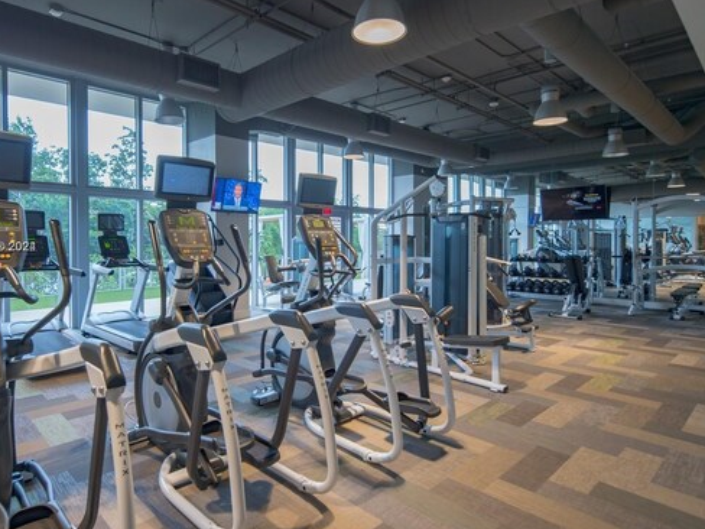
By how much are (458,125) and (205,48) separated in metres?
6.25

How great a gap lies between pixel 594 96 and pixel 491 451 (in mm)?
6296

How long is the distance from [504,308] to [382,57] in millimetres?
3167

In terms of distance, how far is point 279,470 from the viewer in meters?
2.68

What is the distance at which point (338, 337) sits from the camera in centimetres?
659

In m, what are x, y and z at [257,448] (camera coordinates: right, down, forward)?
(-0.48, 0.93, 2.37)

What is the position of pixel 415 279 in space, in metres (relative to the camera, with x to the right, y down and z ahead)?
(0.73, 0.17, 5.69)

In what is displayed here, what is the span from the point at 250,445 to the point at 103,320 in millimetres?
4545

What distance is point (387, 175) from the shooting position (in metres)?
12.2

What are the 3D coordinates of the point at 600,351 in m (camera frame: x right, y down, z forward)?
(2.97, 1.04, 5.99)

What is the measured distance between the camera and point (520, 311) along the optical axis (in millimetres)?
5738

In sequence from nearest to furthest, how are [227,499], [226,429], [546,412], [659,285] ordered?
[226,429]
[227,499]
[546,412]
[659,285]

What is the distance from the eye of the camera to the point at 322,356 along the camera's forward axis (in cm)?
376

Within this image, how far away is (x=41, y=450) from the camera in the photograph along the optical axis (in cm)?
291

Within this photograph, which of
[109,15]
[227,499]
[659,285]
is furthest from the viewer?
[659,285]

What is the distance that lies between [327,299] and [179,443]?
4.95 ft

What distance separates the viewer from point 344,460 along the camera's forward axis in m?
2.93

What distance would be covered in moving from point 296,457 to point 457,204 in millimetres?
4044

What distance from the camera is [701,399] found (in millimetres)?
4272

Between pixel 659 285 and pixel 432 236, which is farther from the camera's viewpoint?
pixel 659 285

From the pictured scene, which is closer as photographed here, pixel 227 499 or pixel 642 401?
pixel 227 499

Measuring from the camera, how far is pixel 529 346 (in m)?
5.85

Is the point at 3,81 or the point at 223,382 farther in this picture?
the point at 3,81
